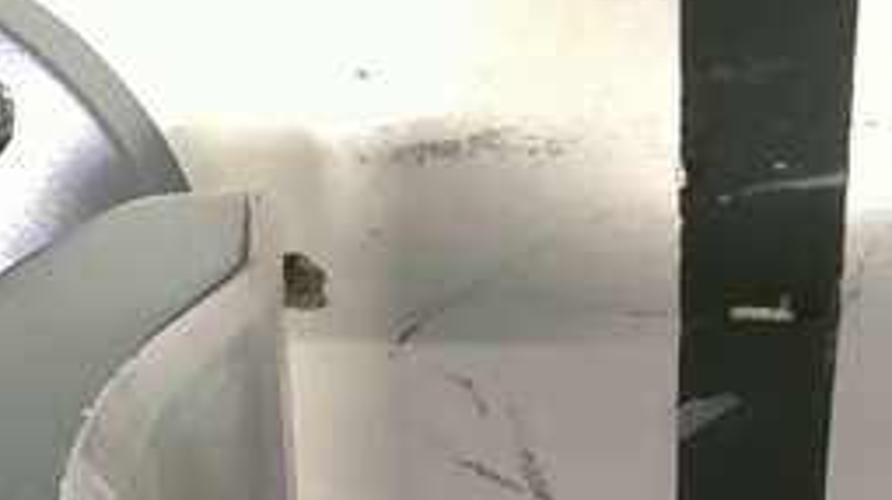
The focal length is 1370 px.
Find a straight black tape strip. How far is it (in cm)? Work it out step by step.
Pixel: (774, 162)
Edges: (680, 152), (848, 163)
Span in pixels = √((848 − 680)² + (163 − 152)²) = 168 px
Actual span ≈ 2.0 cm
Distance from the camera = focal length × actual span ÷ span in pixels = 1370 × 2.0 ÷ 168 = 16.3 cm
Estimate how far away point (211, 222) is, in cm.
11.2
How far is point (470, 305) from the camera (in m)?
0.193
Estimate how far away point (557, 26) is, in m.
0.171
